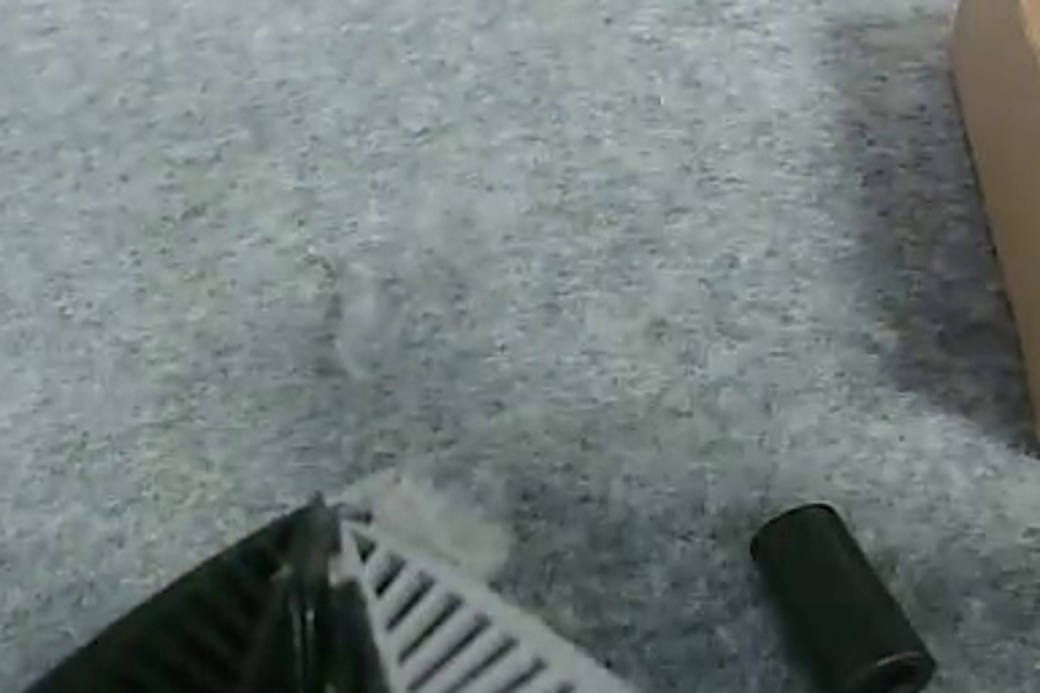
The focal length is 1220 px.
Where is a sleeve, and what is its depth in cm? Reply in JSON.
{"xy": [843, 613], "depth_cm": 20.4}
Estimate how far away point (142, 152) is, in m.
0.367
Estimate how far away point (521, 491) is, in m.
0.250
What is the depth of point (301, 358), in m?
0.290
